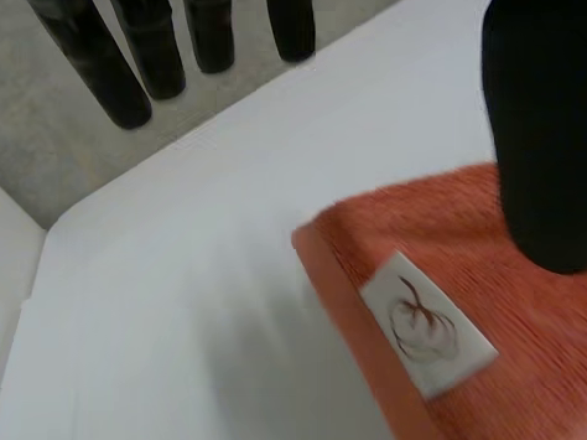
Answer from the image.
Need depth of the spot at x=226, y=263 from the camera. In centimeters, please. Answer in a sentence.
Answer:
It's about 35.7 centimetres away.
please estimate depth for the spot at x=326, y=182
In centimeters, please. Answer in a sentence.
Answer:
The depth is 37.9 centimetres.
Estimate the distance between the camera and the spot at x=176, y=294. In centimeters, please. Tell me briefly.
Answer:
About 35.7 centimetres.
